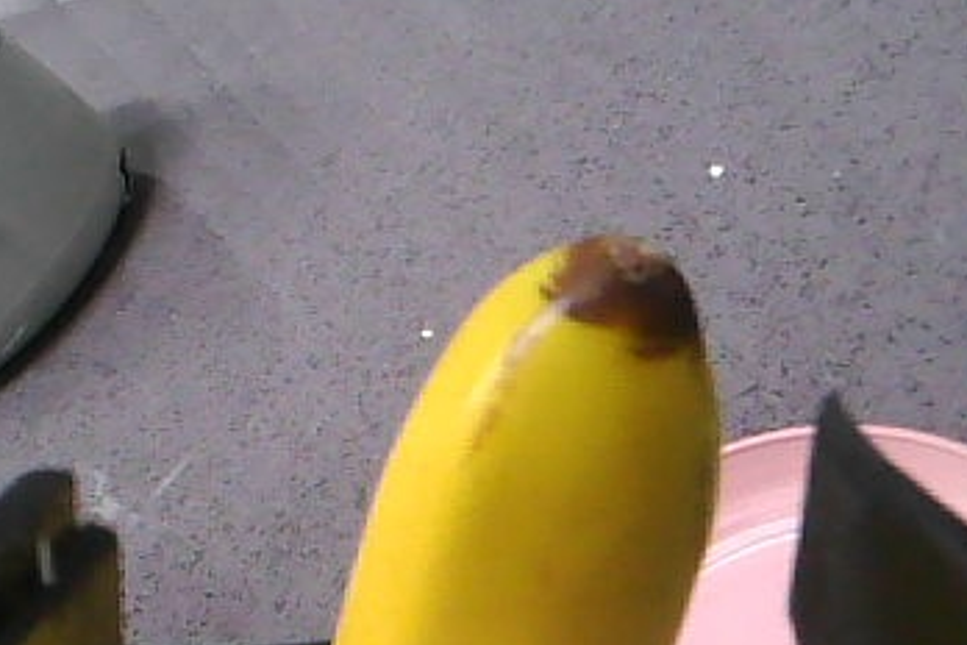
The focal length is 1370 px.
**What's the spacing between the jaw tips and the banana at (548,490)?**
0.5 inches

